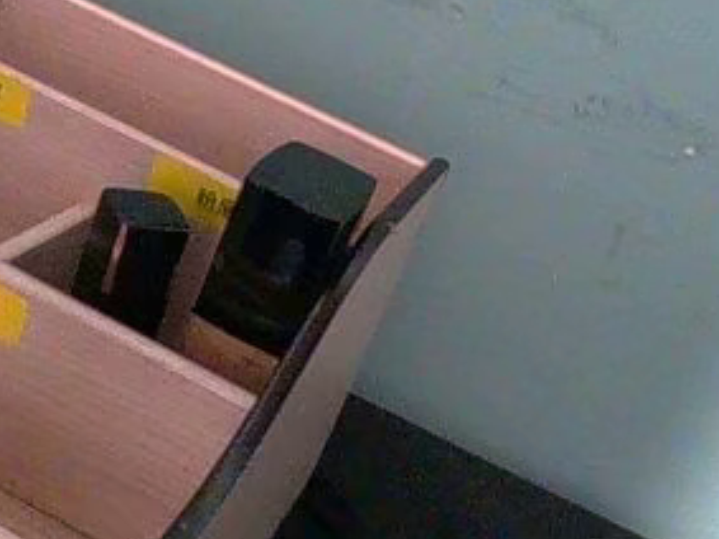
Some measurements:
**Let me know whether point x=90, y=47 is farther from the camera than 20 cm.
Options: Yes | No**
Yes

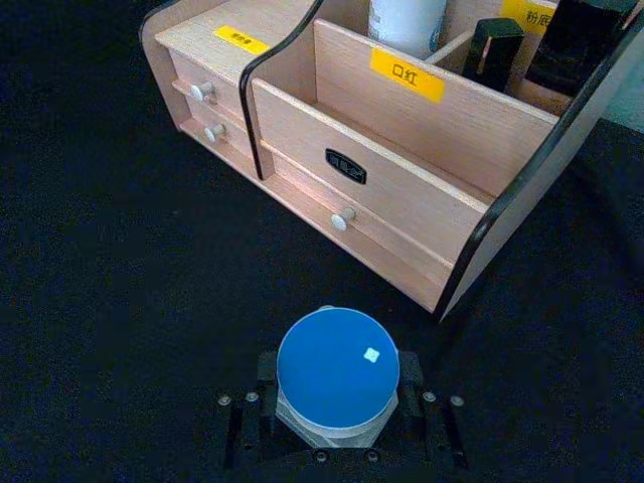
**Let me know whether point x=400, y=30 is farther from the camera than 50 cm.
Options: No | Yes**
No

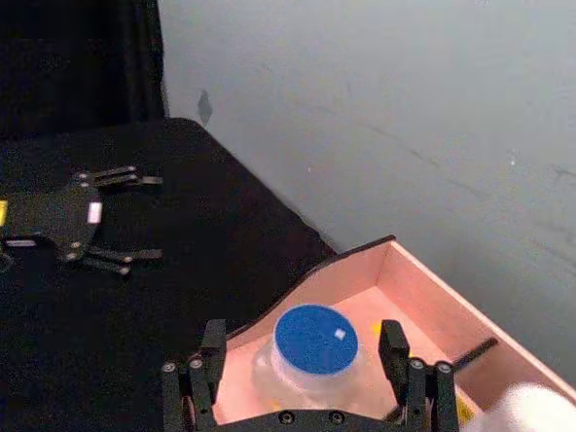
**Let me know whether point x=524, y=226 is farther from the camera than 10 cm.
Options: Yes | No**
Yes

